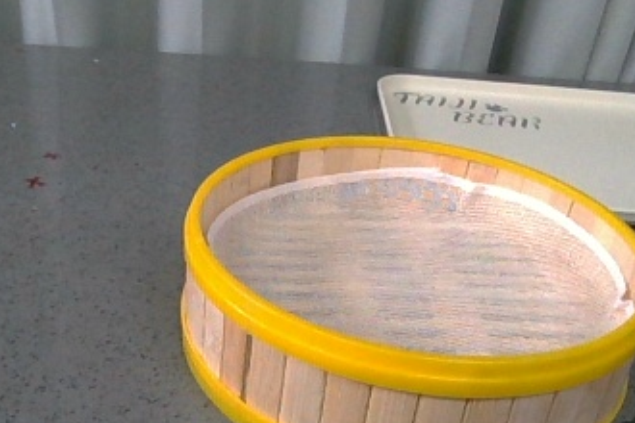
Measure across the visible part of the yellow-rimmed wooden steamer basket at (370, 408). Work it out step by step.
Real span ≈ 18.2 cm
Edges: (187, 263), (629, 367)
Span in pixels = sqrt((629 - 187)^2 + (367 - 263)^2) = 454 px
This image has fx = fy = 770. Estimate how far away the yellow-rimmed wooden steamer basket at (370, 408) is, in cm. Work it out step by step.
Depth = focal length * real span / span in pixels = 770 * 18.2 / 454 = 30.9 cm
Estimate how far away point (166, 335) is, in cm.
38.4
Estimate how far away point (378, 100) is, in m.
0.71
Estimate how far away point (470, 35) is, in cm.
76.5
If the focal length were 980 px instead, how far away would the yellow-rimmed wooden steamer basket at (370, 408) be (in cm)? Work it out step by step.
Depth = focal length * real span / span in pixels = 980 * 18.2 / 454 = 39.3 cm
